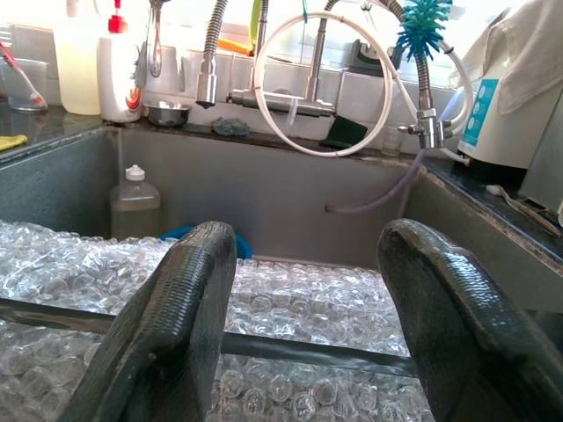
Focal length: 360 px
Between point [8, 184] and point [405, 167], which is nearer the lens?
Point [8, 184]
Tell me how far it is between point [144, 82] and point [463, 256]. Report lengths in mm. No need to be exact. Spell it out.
Six hundred thirty millimetres
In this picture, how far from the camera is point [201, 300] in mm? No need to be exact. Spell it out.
Sixty-five millimetres
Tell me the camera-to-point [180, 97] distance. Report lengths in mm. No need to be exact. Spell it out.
Six hundred ten millimetres
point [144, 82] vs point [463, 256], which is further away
Point [144, 82]
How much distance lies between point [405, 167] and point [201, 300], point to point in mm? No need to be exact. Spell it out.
Five hundred eighty-four millimetres
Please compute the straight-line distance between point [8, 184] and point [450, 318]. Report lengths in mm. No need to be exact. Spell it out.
Four hundred twenty-eight millimetres
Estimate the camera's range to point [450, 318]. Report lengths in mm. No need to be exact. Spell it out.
Sixty-five millimetres
